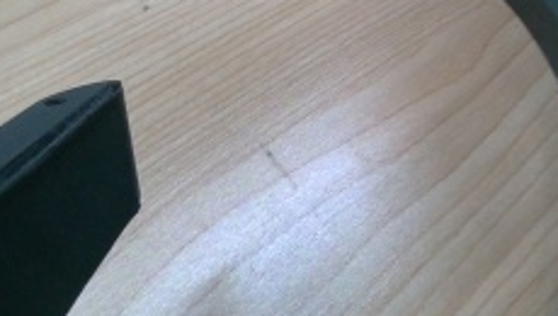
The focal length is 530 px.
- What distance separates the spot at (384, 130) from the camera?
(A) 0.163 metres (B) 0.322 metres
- (A)
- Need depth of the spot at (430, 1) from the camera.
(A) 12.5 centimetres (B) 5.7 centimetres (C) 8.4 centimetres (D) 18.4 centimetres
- (D)
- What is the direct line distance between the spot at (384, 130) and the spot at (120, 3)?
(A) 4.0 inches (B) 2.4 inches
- (A)
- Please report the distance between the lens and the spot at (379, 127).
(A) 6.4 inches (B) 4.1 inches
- (A)
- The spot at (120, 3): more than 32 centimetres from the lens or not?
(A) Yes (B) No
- (B)
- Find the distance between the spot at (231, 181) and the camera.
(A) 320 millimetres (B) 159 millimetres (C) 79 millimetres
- (B)
